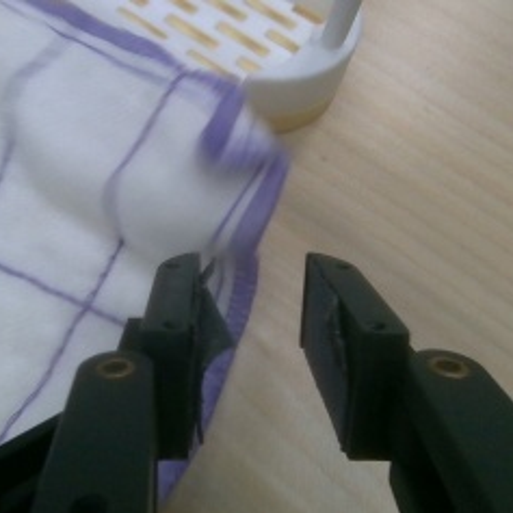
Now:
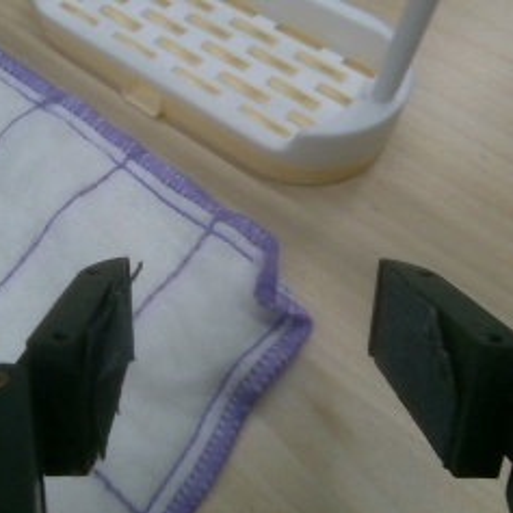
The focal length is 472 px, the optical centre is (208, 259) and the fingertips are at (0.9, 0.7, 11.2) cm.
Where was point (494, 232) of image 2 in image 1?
[435, 182]
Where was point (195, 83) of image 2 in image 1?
[142, 25]
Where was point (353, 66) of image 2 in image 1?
[303, 13]
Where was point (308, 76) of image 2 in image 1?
[257, 22]
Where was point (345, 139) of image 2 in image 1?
[294, 85]
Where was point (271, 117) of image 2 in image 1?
[220, 63]
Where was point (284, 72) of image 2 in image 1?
[233, 17]
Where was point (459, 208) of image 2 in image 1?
[403, 159]
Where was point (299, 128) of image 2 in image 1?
[248, 74]
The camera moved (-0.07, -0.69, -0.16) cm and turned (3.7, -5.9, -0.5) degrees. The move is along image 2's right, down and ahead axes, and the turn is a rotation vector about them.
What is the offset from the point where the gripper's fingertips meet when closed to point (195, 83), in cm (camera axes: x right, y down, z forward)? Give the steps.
In image 1: (142, 25)
Lens distortion: small
Corrected for the turn = (142, 25) rotated by (-3.7, 5.9, 0.5) degrees = (194, 63)
Disparity in y = 63 - 83 = -20 px
Pixels from centre = 63 - 259 = -196 px
Depth = (focal length * move down - pixels from centre * move ahead) / disparity = (472 * (-0.69) - (-196) * (-0.16)) / (-20) = (-325.68 - 31.36) / (-20) = -357.04 / (-20) = 17.9 cm
Right of the camera = (x - centre x) * depth / focal length = (195 - 208) * 17.9 / 472 = -0.5 cm
Down from the camera = (y - centre y) * depth / focal length = (83 - 259) * 17.9 / 472 = -6.7 cm
Offset = (right, down, depth) - fingertips = (-0.5, -6.7, 17.9) - (0.9, 0.7, 11.2) = (-1.4, -7.4, 6.7) cm
If I closed now, would that point be between the fingertips? no
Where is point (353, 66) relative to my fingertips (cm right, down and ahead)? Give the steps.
In image 1: (303, 13)
Lens distortion: small
Corrected for the turn = (303, 13) rotated by (-3.7, 5.9, 0.5) degrees = (353, 46)
Disparity in y = 46 - 66 = -20 px
Pixels from centre = 46 - 259 = -213 px
Depth = (focal length * move down - pixels from centre * move ahead) / disparity = (472 * (-0.69) - (-213) * (-0.16)) / (-20) = (-325.68 - 34.08) / (-20) = -359.76 / (-20) = 18.0 cm
Right of the camera = (x - centre x) * depth / focal length = (353 - 208) * 18.0 / 472 = 5.5 cm
Down from the camera = (y - centre y) * depth / focal length = (66 - 259) * 18.0 / 472 = -7.4 cm
Offset = (right, down, depth) - fingertips = (5.5, -7.4, 18.0) - (0.9, 0.7, 11.2) = (4.6, -8.1, 6.8) cm
If I closed now, would that point be between the fingertips? no
